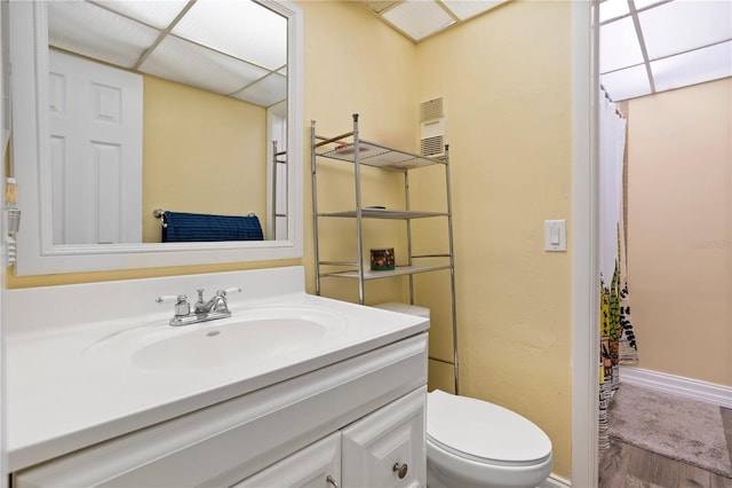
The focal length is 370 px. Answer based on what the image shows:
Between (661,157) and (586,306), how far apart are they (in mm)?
1715

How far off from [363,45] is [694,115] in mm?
2138

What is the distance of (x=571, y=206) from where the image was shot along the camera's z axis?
1.37 m

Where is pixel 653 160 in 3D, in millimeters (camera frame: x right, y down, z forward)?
(1875, -541, 2402)

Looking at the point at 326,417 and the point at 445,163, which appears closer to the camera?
the point at 326,417

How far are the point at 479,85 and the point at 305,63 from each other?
0.77m

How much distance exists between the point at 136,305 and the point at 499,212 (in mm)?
1350

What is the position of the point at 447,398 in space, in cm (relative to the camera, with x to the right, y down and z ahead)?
(31, 58, 140)

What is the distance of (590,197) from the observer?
1312 millimetres

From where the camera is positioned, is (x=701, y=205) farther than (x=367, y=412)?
Yes

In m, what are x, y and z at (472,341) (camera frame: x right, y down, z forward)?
(0.48, 0.44, 1.66)

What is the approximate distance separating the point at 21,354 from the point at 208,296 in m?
0.43

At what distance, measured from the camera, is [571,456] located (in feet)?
4.53

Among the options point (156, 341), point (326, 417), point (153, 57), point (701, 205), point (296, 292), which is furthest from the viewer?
point (701, 205)

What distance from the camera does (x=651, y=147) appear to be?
2.42 m

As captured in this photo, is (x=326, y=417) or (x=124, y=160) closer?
(x=326, y=417)

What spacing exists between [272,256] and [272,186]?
0.25 m

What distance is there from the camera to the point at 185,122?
1.10 meters

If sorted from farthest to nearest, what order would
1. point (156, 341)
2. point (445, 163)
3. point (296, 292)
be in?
point (445, 163), point (296, 292), point (156, 341)

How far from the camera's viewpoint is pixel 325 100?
1472 mm

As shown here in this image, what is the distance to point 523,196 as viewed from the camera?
1.50 meters

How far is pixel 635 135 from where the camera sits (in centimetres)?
248

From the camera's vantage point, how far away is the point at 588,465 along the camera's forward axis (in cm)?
134
